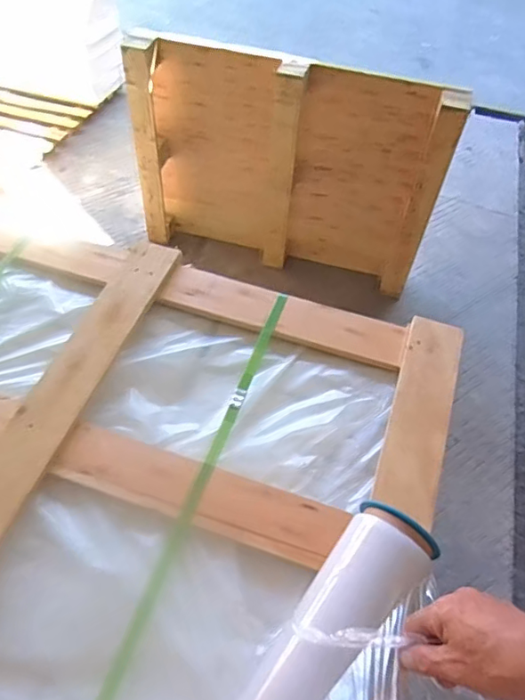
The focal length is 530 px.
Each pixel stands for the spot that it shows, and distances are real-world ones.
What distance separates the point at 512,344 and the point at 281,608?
1702 mm

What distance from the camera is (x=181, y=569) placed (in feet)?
2.09

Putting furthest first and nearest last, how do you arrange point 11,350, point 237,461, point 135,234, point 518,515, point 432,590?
point 135,234 → point 518,515 → point 11,350 → point 237,461 → point 432,590

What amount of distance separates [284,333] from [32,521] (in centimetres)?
43.9

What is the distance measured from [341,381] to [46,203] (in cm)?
203.9

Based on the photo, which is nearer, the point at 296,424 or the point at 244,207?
the point at 296,424

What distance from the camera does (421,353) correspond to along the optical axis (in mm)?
803

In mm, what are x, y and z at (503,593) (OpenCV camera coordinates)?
(632, 639, 1383)

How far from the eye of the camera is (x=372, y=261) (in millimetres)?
2049

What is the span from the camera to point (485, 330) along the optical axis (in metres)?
2.04

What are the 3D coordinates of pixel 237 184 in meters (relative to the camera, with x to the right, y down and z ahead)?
(-0.096, -0.622, 1.984)

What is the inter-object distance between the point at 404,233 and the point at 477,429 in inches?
28.90

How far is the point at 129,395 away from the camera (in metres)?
0.77

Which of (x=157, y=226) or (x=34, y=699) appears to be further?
(x=157, y=226)

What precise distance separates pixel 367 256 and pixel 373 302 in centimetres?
18.7

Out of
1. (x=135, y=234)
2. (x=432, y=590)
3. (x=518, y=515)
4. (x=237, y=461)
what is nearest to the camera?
(x=432, y=590)

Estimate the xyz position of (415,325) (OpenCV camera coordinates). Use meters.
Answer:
(0.240, -0.038, 0.826)

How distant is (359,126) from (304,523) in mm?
1465

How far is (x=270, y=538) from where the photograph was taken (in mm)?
652

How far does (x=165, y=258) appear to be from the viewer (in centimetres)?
89.3

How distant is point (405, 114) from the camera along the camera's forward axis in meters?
1.64

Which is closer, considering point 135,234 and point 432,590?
point 432,590

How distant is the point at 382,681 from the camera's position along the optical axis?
1.460ft
